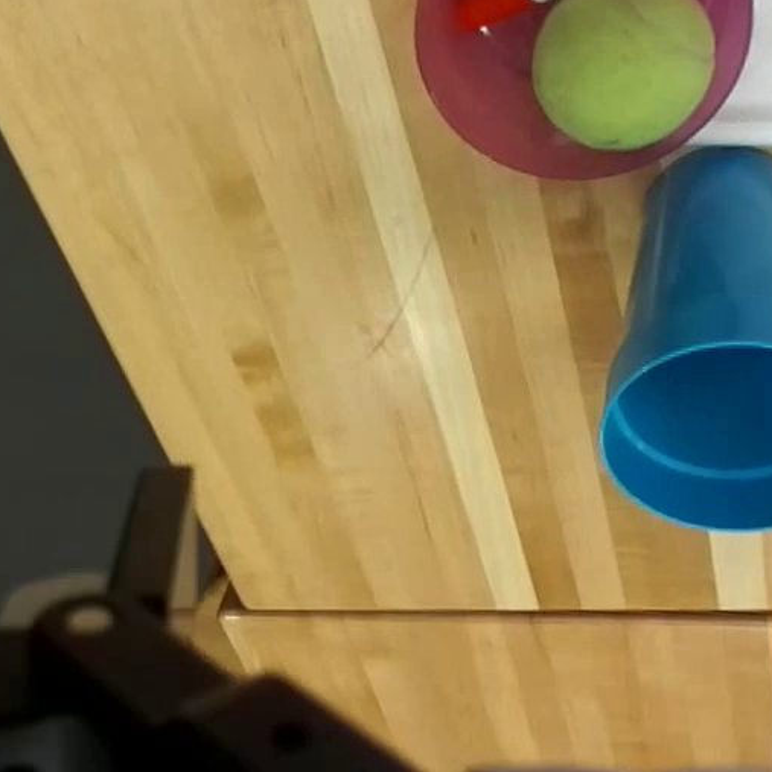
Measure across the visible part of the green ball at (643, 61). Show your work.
Actual size: about 6.4 cm
Endpoints: (532, 61), (714, 61)
Size in the image = 714 - 532 = 182 px
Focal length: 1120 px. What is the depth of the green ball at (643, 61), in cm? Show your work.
Depth = focal length * actual size / size in the image = 1120 * 6.4 / 182 = 39.4 cm
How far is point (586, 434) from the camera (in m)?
0.586
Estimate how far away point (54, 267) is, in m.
1.801
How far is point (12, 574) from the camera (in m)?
2.398
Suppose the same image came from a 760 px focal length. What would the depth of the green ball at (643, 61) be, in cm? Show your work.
Depth = focal length * actual size / size in the image = 760 * 6.4 / 182 = 26.7 cm
